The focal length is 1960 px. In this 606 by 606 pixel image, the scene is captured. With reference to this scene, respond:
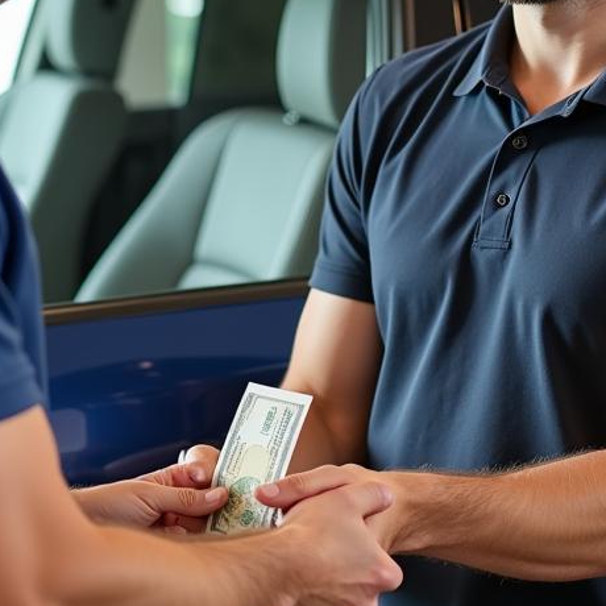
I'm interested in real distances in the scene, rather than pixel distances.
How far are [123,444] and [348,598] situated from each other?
1.98ft

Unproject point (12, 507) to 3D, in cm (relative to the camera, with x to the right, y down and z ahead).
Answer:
(-19, 13, 127)

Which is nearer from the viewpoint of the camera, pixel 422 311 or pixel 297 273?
pixel 422 311

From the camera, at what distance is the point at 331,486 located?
181 centimetres

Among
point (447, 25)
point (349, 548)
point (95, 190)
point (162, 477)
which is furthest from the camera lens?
point (95, 190)

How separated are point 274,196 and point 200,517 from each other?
4.03ft

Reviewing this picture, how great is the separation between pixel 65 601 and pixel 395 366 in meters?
0.86

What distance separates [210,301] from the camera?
2.37 metres

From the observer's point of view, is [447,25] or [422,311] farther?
[447,25]

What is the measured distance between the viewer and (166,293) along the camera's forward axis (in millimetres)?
2366

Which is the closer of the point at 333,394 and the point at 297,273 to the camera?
the point at 333,394

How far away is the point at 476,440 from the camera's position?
2024mm

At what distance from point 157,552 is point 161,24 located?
29.8 ft

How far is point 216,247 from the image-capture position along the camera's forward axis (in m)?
3.21

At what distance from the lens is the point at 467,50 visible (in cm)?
222

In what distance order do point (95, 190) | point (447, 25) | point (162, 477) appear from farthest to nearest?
point (95, 190), point (447, 25), point (162, 477)

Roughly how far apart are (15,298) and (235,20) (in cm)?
279

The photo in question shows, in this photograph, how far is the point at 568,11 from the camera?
6.86 feet

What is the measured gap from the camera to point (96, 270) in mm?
3499

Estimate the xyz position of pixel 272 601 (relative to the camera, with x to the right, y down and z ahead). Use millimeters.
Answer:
(-24, 230, 1534)

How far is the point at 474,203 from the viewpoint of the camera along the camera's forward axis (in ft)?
6.81

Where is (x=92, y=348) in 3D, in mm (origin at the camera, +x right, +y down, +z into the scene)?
(-241, 52, 2249)

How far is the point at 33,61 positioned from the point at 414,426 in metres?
2.09
